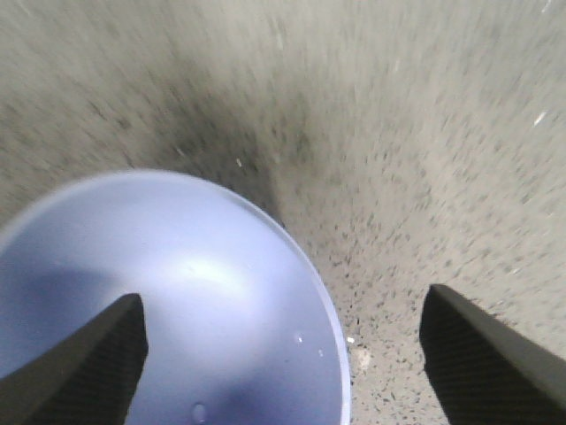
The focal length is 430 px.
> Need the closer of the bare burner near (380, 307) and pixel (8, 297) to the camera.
no bare burner in this image
